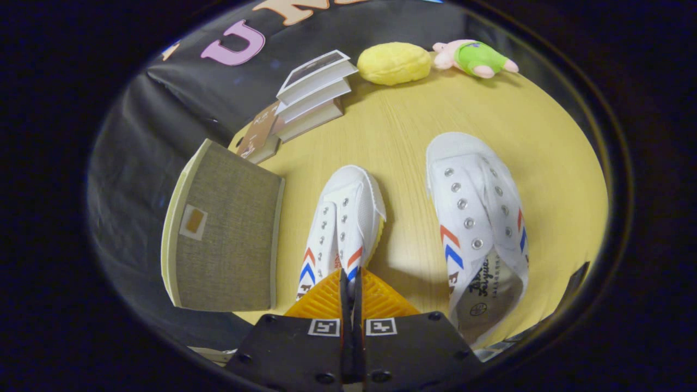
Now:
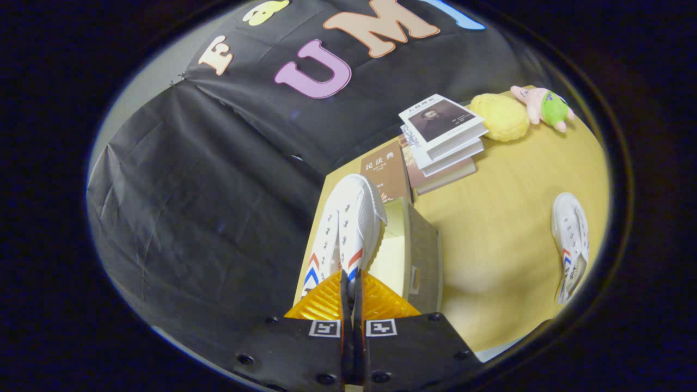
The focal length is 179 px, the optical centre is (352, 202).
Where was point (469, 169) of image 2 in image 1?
[333, 113]
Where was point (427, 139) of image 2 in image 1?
[287, 85]
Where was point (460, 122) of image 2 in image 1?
[325, 65]
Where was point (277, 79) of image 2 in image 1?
[203, 55]
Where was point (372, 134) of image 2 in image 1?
hidden
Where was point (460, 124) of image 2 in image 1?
[323, 66]
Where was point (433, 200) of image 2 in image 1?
[292, 148]
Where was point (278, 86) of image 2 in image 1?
[204, 60]
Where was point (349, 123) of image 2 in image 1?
[257, 84]
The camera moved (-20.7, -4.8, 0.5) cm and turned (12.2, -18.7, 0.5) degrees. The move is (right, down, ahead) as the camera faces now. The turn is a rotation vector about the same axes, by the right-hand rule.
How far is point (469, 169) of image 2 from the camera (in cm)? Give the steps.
Match in image 1: (333, 113)
Lens distortion: too large to triangulate
Depth ~ 34.6 cm
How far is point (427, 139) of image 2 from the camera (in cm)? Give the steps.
Match in image 1: (287, 85)
Lens distortion: too large to triangulate
Depth ~ 36.4 cm
